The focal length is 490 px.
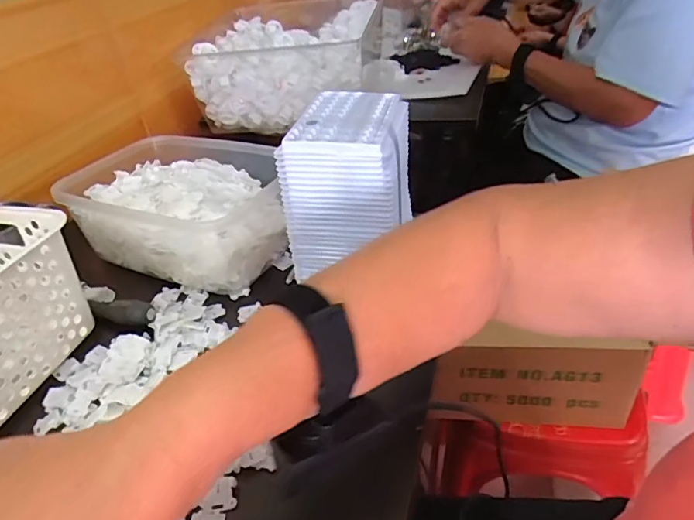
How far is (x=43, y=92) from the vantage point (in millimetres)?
625

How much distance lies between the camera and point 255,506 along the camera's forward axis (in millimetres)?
315

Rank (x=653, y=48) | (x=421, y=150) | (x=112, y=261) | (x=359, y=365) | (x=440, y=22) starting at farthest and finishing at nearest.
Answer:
(x=421, y=150) → (x=440, y=22) → (x=653, y=48) → (x=112, y=261) → (x=359, y=365)

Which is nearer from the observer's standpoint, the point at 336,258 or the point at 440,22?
the point at 336,258

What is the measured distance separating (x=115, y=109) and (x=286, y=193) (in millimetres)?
466

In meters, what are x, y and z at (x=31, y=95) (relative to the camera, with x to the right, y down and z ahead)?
(-0.390, -0.203, 0.609)

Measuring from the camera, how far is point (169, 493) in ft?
0.658

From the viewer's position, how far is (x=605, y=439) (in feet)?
2.180

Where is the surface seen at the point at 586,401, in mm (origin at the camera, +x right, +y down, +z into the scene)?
(312, 185, 641)

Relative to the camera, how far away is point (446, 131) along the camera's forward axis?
105.9cm

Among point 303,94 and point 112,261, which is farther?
point 303,94

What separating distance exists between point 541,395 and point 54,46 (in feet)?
2.496

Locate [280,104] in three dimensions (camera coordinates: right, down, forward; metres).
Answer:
(-0.104, -0.242, 0.767)

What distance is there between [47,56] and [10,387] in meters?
0.429

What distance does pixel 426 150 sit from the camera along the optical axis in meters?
1.122

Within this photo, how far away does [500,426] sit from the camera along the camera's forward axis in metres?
0.687

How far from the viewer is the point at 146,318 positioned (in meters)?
0.452

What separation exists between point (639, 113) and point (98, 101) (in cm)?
81.7

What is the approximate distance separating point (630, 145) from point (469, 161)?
36.5 cm

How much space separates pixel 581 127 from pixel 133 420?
2.851 ft

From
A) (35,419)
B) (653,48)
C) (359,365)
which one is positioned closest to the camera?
(359,365)

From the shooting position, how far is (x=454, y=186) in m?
1.229

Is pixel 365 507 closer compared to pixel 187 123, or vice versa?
pixel 365 507
